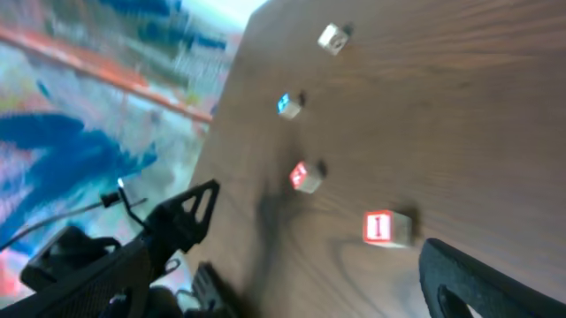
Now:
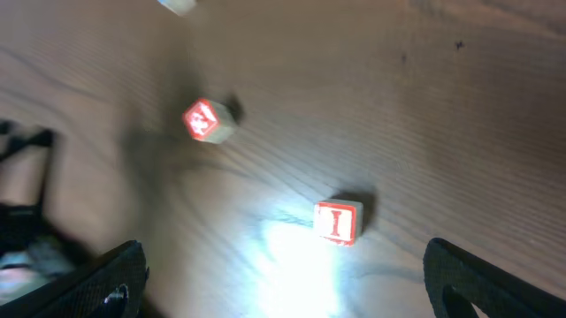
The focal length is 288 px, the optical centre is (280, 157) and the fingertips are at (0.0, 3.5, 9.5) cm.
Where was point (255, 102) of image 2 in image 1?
[334, 161]
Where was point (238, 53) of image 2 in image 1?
[324, 133]
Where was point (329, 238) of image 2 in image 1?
[373, 239]
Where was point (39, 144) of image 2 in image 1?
[210, 188]
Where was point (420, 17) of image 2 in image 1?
[433, 76]
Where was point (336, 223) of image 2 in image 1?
[378, 227]
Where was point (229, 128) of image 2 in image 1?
[318, 181]
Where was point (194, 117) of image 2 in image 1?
[295, 174]
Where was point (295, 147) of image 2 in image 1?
[359, 184]
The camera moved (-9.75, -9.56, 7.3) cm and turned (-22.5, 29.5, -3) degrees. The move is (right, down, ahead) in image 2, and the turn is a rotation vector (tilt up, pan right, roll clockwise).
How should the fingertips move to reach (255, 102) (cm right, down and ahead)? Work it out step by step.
Same point in image 1: (334, 161)
Lens distortion: small
Without the rotation = (334, 161) rotated by (22.5, -29.5, 3) degrees = (181, 36)
Shift in x = 181 - 255 = -74 px
Pixels from centre = 181 - 280 = -99 px
Depth = (focal length * move right - pixels from centre * move ahead) / shift = (288 * (-9.75) - (-99) * 7.3) / (-74) = (-2808 - (-722.7)) / (-74) = -2085.3 / (-74) = 28.2 cm
Right of the camera = (x - centre x) * depth / focal length = (255 - 280) * 28.2 / 288 = -2.4 cm
Down from the camera = (y - centre y) * depth / focal length = (102 - 157) * 28.2 / 288 = -5.4 cm
From the fingertips = (right, down, depth) - fingertips = (-2.4, -5.4, 28.2) - (0.0, 3.5, 9.5) = (-2.4, -8.9, 18.7) cm
Between the fingers? no
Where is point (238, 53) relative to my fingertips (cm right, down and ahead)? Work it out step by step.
Same point in image 1: (324, 133)
Lens distortion: small
Without the rotation = (324, 133) rotated by (22.5, -29.5, 3) degrees = (169, -1)
Shift in x = 169 - 238 = -69 px
Pixels from centre = 169 - 280 = -111 px
Depth = (focal length * move right - pixels from centre * move ahead) / shift = (288 * (-9.75) - (-111) * 7.3) / (-69) = (-2808 - (-810.3)) / (-69) = -1997.7 / (-69) = 29.0 cm
Right of the camera = (x - centre x) * depth / focal length = (238 - 280) * 29.0 / 288 = -4.2 cm
Down from the camera = (y - centre y) * depth / focal length = (53 - 157) * 29.0 / 288 = -10.5 cm
From the fingertips = (right, down, depth) - fingertips = (-4.2, -10.5, 29.0) - (0.0, 3.5, 9.5) = (-4.2, -14.0, 19.5) cm
Between the fingers? no
